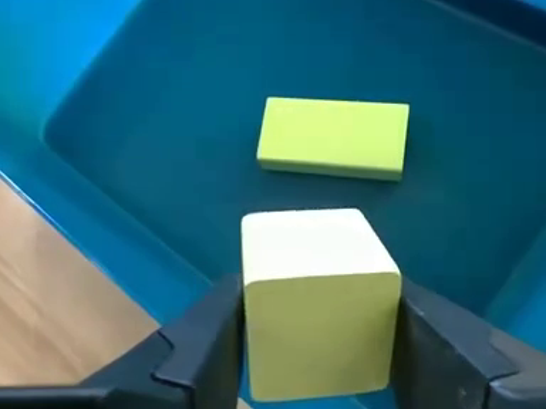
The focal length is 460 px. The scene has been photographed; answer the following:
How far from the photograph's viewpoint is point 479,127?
0.197 metres

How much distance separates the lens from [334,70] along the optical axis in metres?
0.219

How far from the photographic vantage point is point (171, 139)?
0.229 meters

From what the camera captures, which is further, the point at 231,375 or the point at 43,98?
the point at 43,98

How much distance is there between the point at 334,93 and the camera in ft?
0.709

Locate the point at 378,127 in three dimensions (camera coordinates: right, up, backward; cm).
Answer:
(4.3, 3.2, -19.0)

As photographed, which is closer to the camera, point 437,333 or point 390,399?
point 437,333

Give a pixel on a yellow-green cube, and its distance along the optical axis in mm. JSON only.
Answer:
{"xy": [317, 303], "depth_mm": 88}

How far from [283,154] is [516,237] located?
0.099 m

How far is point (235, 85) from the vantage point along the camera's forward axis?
228 millimetres

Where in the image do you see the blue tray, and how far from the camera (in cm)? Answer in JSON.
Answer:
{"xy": [162, 139], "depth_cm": 23.0}

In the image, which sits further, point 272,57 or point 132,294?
point 272,57

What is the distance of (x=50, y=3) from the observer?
220mm

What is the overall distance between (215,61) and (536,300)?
176mm

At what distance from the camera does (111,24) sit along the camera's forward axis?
0.251 meters

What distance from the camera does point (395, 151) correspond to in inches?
7.31

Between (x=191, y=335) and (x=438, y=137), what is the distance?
0.161 m

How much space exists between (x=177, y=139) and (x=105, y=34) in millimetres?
78

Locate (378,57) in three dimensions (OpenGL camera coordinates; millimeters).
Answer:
(49, 68, -216)
